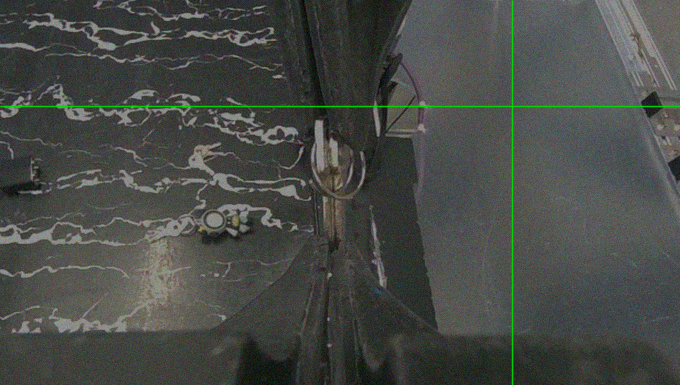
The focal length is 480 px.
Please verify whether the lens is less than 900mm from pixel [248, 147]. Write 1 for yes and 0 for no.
1
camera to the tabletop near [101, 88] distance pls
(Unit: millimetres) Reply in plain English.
Somewhere near 565mm.
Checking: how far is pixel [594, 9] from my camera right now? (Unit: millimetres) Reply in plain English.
Pixel [594, 9] sits about 806mm away.
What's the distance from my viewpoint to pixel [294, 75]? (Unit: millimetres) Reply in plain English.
126mm, roughly.
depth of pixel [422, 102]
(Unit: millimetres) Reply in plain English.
The camera is 641mm from pixel [422, 102].
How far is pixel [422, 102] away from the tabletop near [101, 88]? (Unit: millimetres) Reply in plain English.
Estimated: 402mm.
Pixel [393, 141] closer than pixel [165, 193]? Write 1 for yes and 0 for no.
0
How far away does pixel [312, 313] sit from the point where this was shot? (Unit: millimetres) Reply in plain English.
About 89mm.
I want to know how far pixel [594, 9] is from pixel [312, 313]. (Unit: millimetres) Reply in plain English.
Best guess: 904mm.
